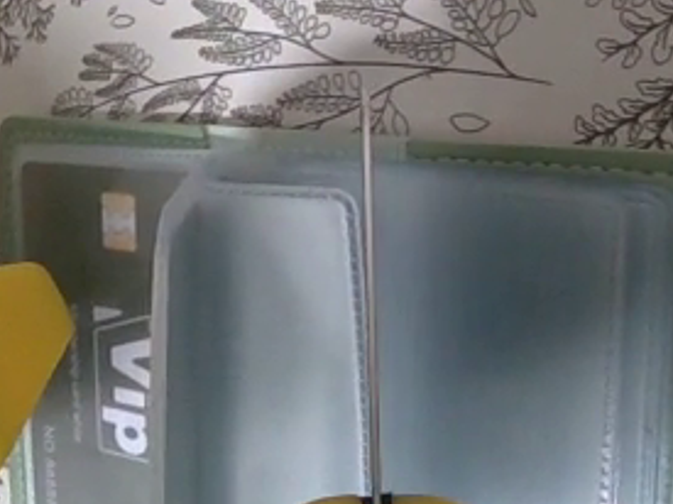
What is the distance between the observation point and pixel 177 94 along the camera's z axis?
18.3cm

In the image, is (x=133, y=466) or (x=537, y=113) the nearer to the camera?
(x=537, y=113)

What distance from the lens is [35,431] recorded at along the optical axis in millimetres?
221

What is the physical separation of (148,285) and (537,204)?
0.085m

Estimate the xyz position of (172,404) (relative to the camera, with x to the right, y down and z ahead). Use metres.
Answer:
(-0.031, 0.029, 0.185)

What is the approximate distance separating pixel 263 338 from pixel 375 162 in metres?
0.040

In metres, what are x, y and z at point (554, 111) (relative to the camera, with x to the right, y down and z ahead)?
(0.033, -0.021, 0.142)

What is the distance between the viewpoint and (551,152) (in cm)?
14.3

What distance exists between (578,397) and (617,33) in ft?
0.178

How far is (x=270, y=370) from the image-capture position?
0.175m

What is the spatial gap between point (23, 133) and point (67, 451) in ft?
0.232

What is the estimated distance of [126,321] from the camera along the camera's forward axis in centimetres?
19.9

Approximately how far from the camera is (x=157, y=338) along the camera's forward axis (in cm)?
18.3

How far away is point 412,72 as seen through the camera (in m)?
0.154

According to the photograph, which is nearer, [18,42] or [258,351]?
[258,351]

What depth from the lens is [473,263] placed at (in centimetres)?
15.1
